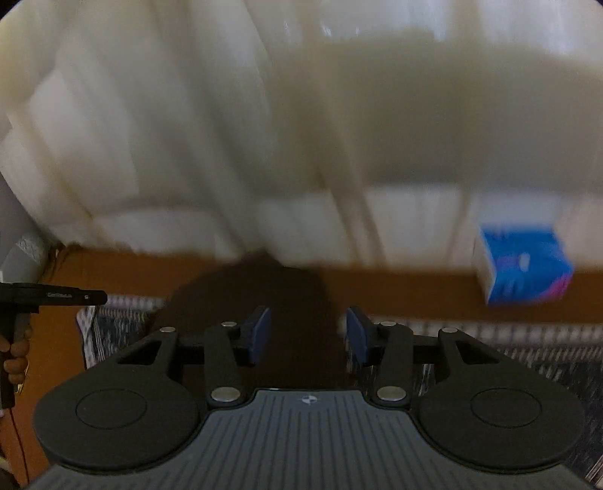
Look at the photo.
Answer this for the image: point x=545, y=323 closer to the camera than point x=461, y=342? True or false?
Answer: false
Say the depth of point x=501, y=432. Round it.
Answer: It's roughly 0.04 m from the lens.
Give me the depth of point x=265, y=449. Round it.
Answer: About 0.04 m from the camera.
Check: point x=208, y=341 nearer than 0.1 m to camera? True or false?
Answer: true
